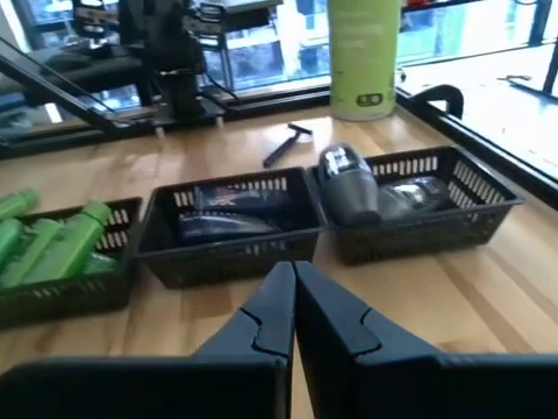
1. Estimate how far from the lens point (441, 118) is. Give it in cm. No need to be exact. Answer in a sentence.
Seen from the camera, point (441, 118) lies at a depth of 55 cm.
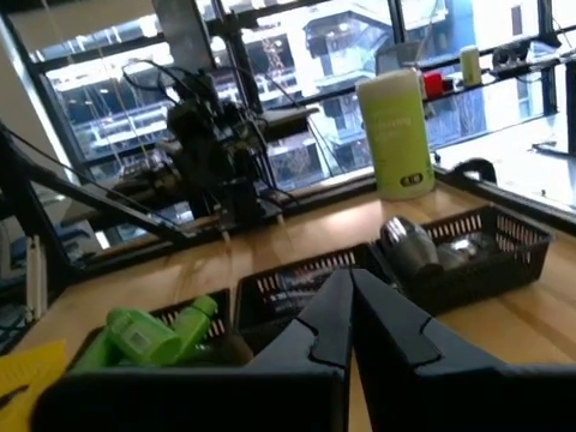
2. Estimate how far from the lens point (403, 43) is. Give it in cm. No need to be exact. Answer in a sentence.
Seen from the camera, point (403, 43) lies at a depth of 328 cm.
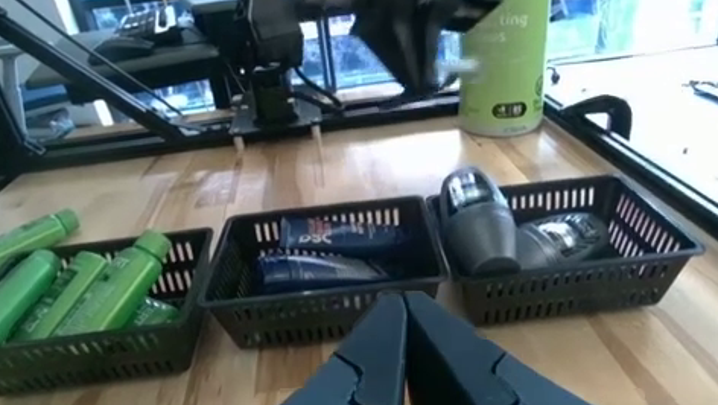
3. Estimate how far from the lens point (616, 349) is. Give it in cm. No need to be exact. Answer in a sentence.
Seen from the camera, point (616, 349) lies at a depth of 30 cm.
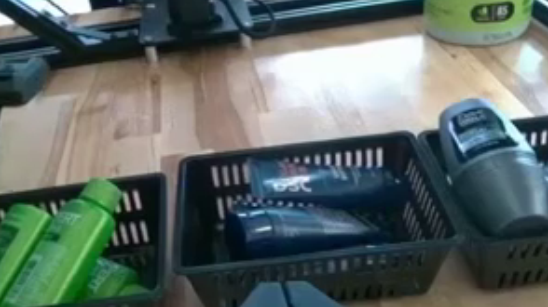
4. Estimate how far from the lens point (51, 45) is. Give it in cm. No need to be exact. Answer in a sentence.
Seen from the camera, point (51, 45) lies at a depth of 68 cm.
